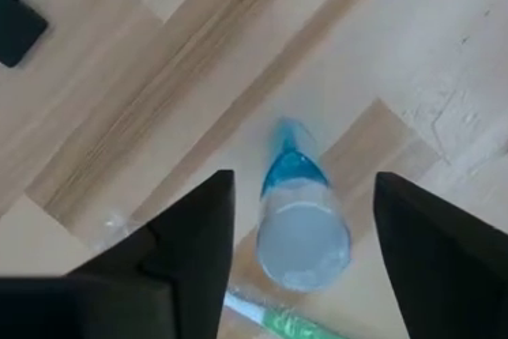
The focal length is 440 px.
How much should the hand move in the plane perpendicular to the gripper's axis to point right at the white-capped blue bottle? Lining the jaws up with the white-capped blue bottle requires a translation of 0.1 cm left and 0.6 cm down.
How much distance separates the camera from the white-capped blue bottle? The range from the camera to the white-capped blue bottle is 10.1 cm.
